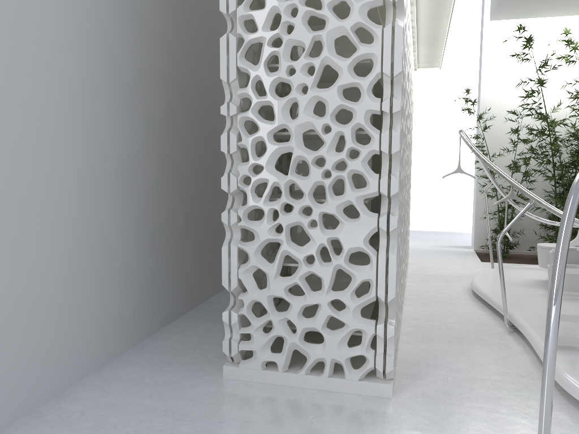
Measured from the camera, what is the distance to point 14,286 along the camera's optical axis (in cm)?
310

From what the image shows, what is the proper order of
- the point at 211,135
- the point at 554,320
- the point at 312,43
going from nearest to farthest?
the point at 554,320, the point at 312,43, the point at 211,135

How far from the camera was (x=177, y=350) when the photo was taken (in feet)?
14.3

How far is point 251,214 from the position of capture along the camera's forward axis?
4016 mm

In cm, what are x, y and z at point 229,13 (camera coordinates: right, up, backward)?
(-42, 142, -350)

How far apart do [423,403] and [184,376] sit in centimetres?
177

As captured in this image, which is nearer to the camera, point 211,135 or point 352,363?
point 352,363

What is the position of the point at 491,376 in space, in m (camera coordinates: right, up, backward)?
(1.55, -1.23, -3.86)

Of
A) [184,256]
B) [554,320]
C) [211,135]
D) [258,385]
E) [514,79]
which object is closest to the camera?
[554,320]

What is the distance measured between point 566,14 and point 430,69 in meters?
2.32

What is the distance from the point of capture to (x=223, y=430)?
10.0 ft

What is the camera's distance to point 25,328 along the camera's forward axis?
10.5 ft

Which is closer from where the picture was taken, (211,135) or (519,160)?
(211,135)

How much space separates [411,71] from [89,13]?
3627mm

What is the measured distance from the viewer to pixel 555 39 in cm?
894

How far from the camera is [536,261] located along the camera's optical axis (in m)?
8.70

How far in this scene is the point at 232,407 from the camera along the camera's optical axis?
3.34 m

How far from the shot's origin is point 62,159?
3481 mm

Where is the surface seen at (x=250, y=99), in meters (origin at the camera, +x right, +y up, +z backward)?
(-0.28, 0.84, -3.57)

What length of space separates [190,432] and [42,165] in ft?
6.40

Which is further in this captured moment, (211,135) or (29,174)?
(211,135)

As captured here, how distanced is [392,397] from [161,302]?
8.06ft

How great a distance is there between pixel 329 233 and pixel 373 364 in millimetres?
966
